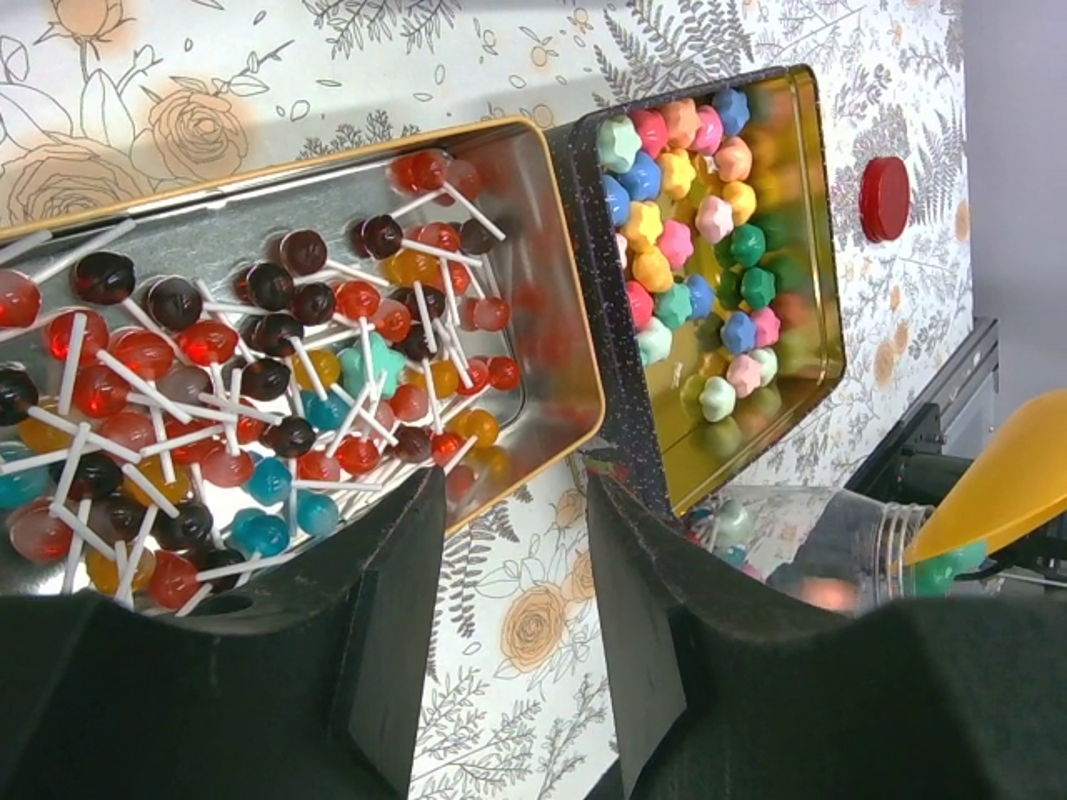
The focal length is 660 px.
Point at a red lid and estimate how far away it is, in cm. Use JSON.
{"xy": [887, 190], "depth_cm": 48.6}
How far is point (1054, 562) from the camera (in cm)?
46.9
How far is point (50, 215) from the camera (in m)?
0.172
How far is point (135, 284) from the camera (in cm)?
18.4
